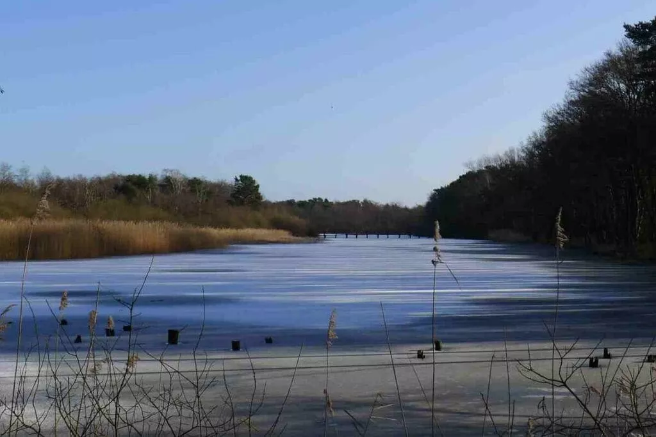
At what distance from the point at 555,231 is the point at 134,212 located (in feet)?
152

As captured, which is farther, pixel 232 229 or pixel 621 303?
pixel 232 229

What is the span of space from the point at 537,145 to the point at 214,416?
49.5m

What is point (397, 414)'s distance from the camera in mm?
5113

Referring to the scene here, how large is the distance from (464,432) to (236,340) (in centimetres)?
414

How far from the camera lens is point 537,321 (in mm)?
10594

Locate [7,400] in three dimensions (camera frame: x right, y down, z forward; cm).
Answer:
(-200, 114, 546)

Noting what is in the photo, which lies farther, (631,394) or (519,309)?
(519,309)

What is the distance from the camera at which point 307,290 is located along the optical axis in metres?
15.9

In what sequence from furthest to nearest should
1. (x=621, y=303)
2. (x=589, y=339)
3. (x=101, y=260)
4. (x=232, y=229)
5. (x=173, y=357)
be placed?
1. (x=232, y=229)
2. (x=101, y=260)
3. (x=621, y=303)
4. (x=589, y=339)
5. (x=173, y=357)

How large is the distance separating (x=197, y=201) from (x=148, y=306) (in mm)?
66351

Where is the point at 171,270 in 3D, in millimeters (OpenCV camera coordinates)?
(-4168, 1381, 23312)

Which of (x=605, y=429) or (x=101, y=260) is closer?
(x=605, y=429)

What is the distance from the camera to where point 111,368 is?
22.2 feet

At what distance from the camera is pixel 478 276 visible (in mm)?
21672

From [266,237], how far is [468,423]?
53516mm

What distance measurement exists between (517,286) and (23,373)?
12.5 meters

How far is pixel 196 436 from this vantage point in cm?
441

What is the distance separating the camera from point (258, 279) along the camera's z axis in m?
19.6

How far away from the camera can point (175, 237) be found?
37781 mm

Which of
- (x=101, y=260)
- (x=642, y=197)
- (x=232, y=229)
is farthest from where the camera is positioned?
(x=232, y=229)

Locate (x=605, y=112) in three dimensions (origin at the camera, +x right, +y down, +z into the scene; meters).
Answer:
(11.07, -4.21, 34.91)

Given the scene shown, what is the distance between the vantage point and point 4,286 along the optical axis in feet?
53.6
